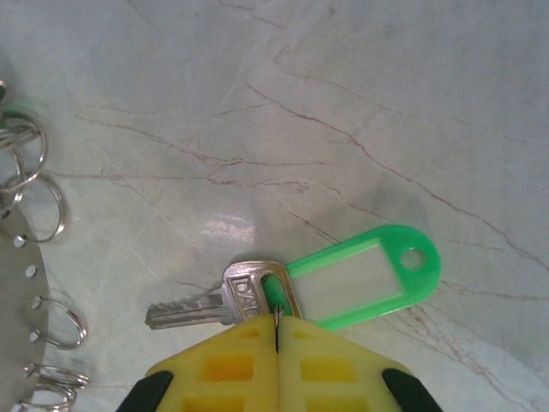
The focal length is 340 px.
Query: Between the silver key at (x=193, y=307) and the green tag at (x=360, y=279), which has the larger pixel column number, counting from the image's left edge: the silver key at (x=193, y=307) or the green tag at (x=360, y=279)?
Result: the green tag
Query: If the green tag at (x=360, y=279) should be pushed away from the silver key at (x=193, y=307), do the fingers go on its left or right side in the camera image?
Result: left
